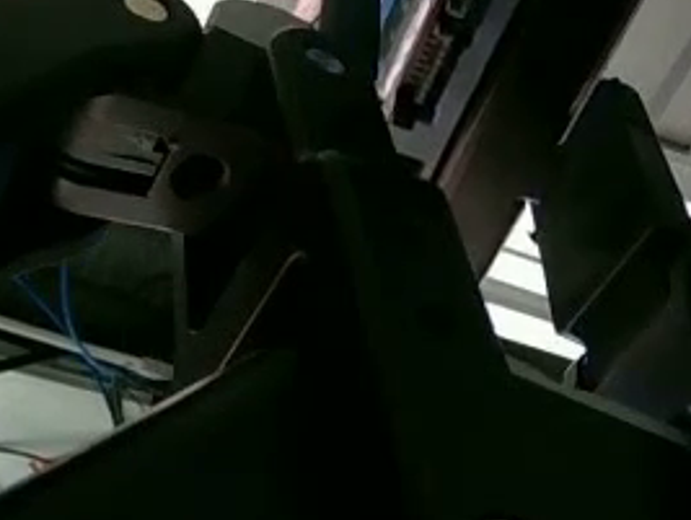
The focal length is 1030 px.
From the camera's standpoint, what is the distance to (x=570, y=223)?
14.5cm

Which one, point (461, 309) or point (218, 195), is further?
point (218, 195)

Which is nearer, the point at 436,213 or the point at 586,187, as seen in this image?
the point at 436,213

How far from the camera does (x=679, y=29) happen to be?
277mm

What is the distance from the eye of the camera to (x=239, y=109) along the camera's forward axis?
0.112 metres

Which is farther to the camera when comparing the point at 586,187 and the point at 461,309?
the point at 586,187

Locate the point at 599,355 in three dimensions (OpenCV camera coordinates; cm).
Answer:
(3.2, 1.2, 13.0)

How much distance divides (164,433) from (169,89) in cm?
4.5

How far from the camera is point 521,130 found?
12.9cm

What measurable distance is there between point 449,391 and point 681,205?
0.068 m

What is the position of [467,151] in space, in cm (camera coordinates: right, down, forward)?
(1.6, -1.4, 13.1)

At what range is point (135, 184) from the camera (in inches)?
4.39

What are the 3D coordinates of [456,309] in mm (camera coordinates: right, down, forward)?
(9, 4, 85)

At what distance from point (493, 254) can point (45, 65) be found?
7.0 cm

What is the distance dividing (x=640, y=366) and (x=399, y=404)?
0.175 feet

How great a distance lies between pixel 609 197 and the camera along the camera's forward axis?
13.8 cm

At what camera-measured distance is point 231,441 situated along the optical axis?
77mm

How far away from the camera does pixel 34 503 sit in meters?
0.067

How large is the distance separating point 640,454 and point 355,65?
0.057 meters

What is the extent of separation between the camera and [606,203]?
138mm

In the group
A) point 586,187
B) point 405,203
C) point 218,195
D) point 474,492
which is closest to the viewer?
point 474,492

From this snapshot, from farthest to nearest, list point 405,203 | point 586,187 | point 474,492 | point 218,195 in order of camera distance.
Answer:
point 586,187 > point 218,195 > point 405,203 > point 474,492

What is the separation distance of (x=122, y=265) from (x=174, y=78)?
1.318 metres
